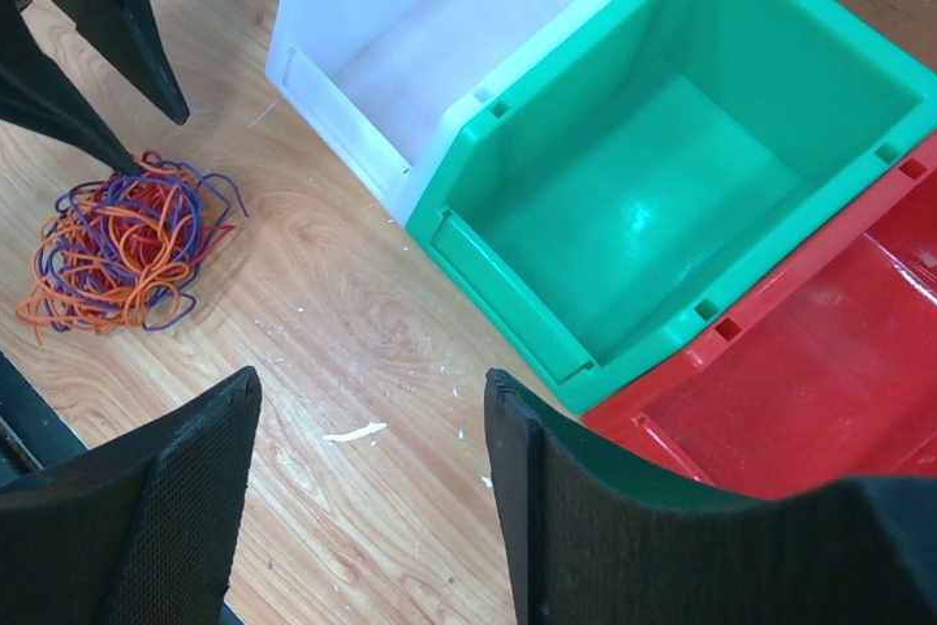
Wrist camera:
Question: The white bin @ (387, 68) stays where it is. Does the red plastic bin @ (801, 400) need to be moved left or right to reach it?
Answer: left

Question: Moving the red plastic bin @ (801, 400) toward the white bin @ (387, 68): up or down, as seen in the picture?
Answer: up

